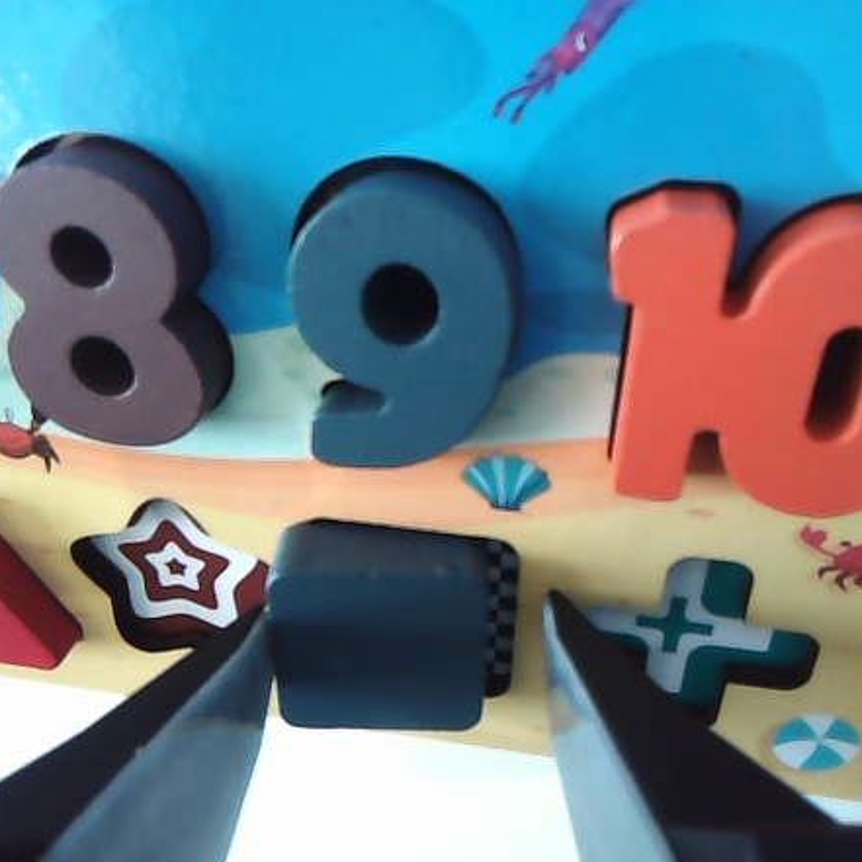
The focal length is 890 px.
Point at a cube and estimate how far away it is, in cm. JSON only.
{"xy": [386, 626], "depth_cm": 12.2}
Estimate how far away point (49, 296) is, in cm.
11.3
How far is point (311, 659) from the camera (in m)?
0.124
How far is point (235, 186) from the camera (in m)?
0.109
